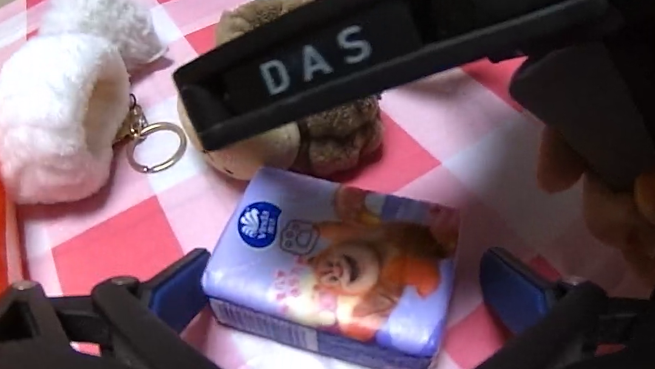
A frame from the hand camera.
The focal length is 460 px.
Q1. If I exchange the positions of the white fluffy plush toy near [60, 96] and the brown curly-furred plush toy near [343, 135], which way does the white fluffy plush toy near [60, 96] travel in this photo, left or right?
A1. right

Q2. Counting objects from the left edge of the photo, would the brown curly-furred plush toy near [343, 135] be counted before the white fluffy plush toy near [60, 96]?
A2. no

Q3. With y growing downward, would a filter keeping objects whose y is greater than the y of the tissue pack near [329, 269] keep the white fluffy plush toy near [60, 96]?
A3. no

